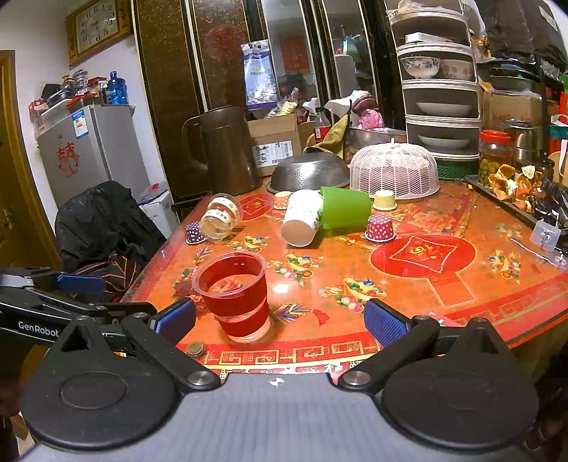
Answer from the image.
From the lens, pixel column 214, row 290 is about twenty-seven centimetres away.
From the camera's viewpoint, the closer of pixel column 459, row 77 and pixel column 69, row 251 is pixel column 459, row 77.
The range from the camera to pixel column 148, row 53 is one hundred four centimetres.
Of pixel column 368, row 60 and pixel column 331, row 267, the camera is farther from pixel column 368, row 60.
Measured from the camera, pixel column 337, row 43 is one hundred seven centimetres away.
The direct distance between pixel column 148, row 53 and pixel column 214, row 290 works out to one hundred forty-four centimetres.
